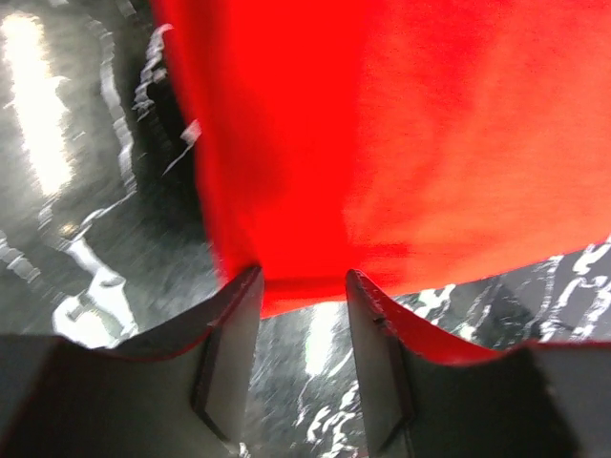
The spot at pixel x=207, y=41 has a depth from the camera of 0.106 m.
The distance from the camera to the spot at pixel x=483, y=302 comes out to 0.232 m.
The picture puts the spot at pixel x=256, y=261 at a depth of 0.155 m.
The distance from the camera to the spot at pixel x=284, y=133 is 0.128 m.
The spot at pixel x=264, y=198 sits 0.140 m from the camera.
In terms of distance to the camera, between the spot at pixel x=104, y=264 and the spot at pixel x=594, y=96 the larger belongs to the spot at pixel x=594, y=96.
